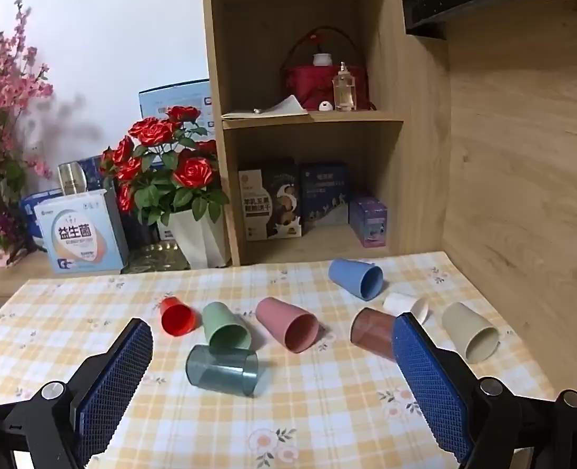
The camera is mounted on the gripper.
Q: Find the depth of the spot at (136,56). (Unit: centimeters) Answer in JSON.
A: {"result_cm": 89}
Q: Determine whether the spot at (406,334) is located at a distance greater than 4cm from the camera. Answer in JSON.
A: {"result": true}
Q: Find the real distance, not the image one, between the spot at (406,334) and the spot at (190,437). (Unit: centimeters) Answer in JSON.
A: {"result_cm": 39}
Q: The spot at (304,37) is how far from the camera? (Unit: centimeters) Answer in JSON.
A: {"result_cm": 83}
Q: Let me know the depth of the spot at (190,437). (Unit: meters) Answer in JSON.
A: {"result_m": 0.36}
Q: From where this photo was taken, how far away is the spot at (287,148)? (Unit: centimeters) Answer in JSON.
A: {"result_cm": 103}
